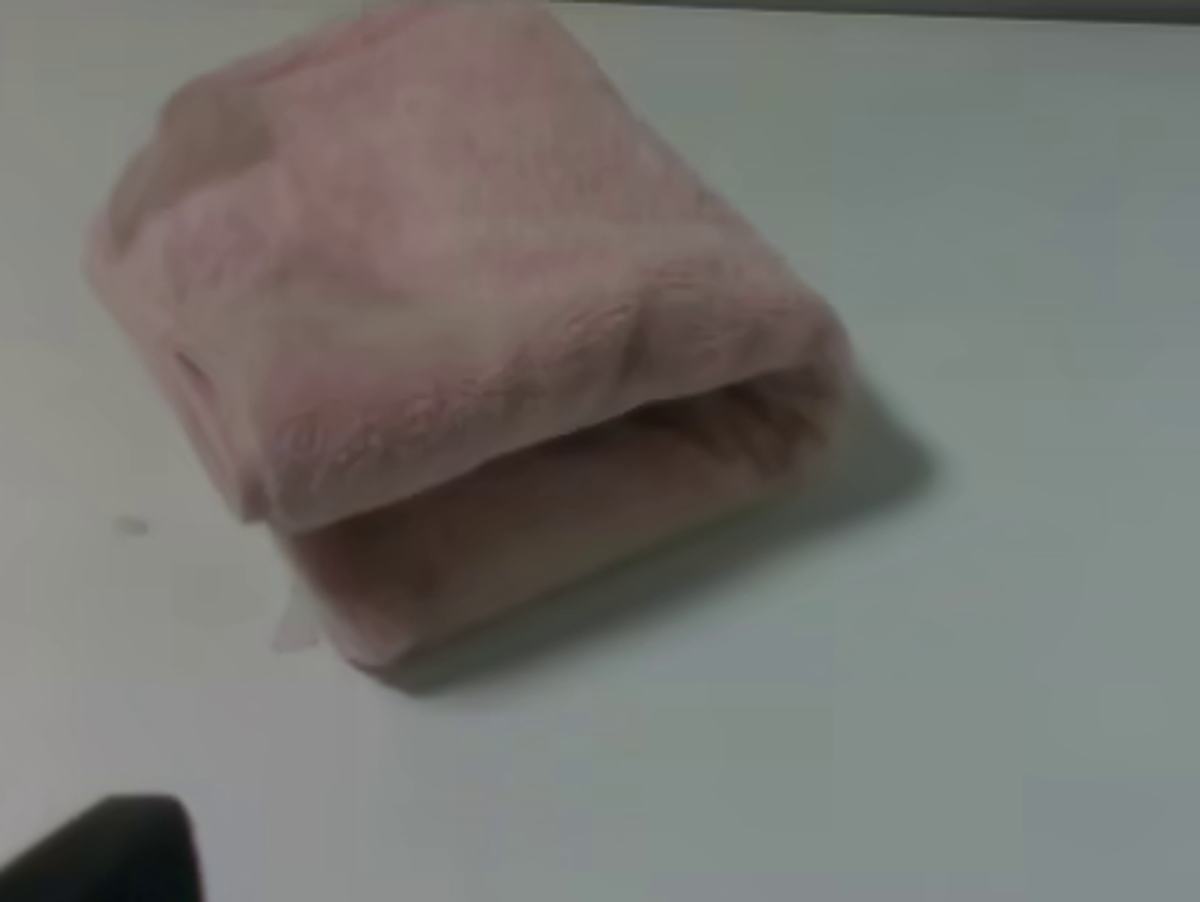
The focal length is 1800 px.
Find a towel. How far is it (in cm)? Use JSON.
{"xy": [447, 297], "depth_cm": 45.2}
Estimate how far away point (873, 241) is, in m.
0.597
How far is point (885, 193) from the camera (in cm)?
61.5
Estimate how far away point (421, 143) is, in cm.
49.6
